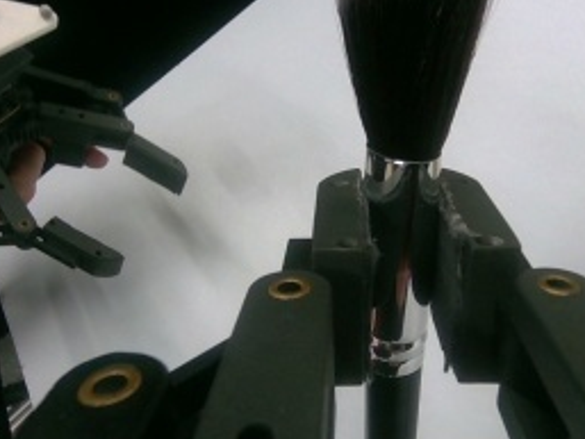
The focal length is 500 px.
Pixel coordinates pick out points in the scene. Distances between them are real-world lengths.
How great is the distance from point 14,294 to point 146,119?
189 millimetres

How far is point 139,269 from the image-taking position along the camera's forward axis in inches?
14.49

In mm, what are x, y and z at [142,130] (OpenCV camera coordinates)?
(-137, -83, 484)

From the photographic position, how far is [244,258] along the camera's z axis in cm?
32.4

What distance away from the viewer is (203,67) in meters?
0.503

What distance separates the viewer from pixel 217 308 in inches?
12.20

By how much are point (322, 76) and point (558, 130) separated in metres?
0.199

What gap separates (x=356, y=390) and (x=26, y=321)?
0.279 metres

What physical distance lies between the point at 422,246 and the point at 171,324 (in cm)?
25.8

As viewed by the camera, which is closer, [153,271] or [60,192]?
[153,271]

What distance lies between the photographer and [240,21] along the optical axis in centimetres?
52.7

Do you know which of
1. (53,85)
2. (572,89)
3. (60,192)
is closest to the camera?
(572,89)

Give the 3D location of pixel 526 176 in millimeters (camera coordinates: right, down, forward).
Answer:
(128, -24, 256)

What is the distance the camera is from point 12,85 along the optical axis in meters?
0.284

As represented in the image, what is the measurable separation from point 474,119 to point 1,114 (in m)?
0.264

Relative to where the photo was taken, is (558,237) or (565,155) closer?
(558,237)

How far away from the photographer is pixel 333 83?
1.279 feet

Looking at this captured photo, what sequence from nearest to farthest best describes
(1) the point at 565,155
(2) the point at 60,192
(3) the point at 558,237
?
(3) the point at 558,237 < (1) the point at 565,155 < (2) the point at 60,192

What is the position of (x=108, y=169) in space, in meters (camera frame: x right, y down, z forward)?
(-0.163, -0.045, 0.472)

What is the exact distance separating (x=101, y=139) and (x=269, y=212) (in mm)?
110

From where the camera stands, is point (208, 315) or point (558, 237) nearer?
point (558, 237)

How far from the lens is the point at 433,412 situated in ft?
0.685

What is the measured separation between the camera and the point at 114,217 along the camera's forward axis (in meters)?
0.422
